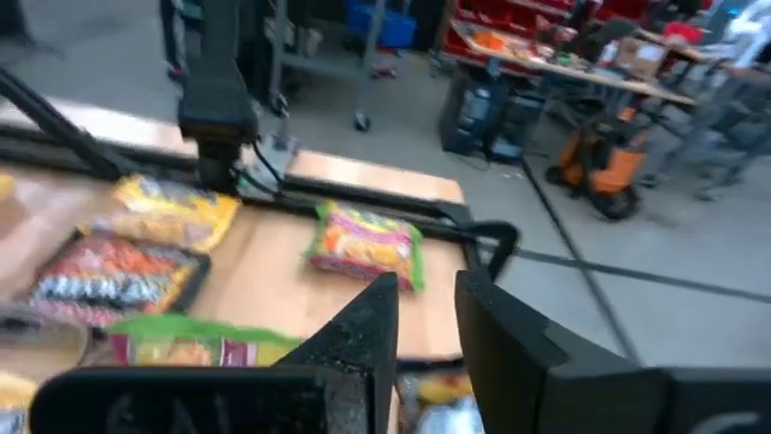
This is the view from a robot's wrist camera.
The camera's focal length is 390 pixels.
### Quick one: lateral offset from the jaws to the packet near <365, 246>? Give it in m.
Left: 0.038 m

### If the end effector travels 0.8 m straight along where it's pointed, does it stop short of the packet near <365, 246>?
No

